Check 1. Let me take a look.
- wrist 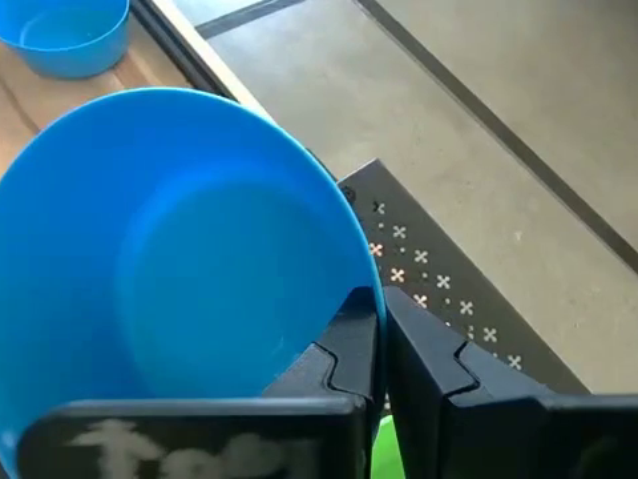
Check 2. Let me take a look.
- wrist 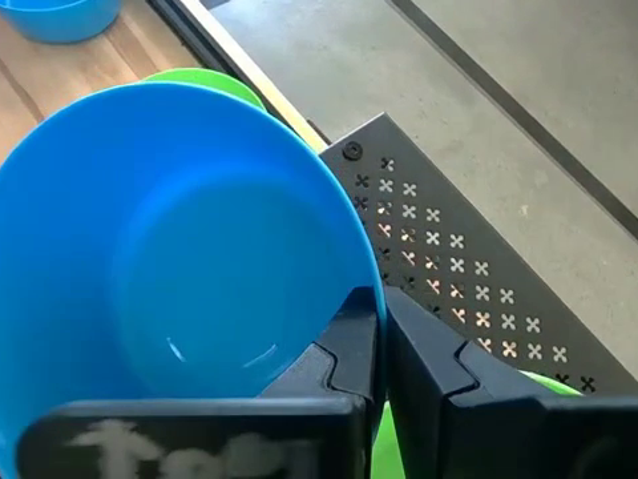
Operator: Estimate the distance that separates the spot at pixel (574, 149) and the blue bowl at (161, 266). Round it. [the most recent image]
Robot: 1.7 m
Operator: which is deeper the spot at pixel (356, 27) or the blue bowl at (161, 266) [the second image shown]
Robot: the spot at pixel (356, 27)
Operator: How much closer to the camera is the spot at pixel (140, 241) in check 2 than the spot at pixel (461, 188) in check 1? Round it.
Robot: 1.3 m
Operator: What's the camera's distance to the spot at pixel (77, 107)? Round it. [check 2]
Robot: 0.1 m
